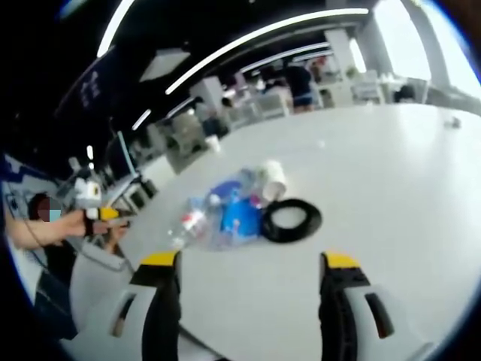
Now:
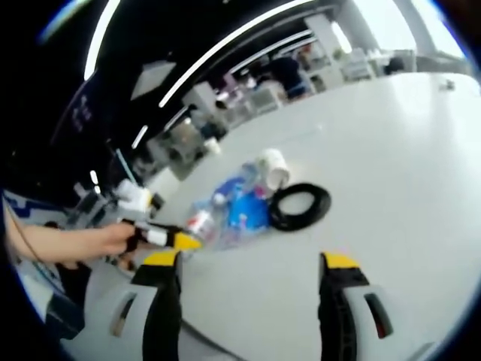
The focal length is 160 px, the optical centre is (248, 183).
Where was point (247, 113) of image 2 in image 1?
[252, 115]
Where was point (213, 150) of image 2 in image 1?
[213, 147]
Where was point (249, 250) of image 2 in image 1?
[238, 254]
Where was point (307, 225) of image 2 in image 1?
[297, 239]
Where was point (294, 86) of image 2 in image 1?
[302, 95]
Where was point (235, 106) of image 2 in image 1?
[241, 106]
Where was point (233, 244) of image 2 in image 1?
[224, 247]
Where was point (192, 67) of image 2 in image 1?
[204, 60]
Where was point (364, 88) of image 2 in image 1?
[370, 111]
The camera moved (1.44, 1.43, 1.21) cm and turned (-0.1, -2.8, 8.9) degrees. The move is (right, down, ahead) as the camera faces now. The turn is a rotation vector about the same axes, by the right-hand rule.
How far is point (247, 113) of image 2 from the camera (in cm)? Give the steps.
In image 1: (252, 115)
Lens distortion: small
With the camera's turn undone = (252, 115) rotated by (0.1, 2.8, -8.9) degrees = (249, 114)
Parallax in x = 249 - 247 = 2 px, too small to triangulate
Depth by eye: about 298.5 cm
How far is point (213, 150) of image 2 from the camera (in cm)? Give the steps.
In image 1: (213, 147)
Lens distortion: small
With the camera's turn undone = (213, 147) rotated by (0.1, 2.8, -8.9) degrees = (216, 152)
Parallax in x = 216 - 213 = 3 px, too small to triangulate
Depth by eye: about 90.6 cm
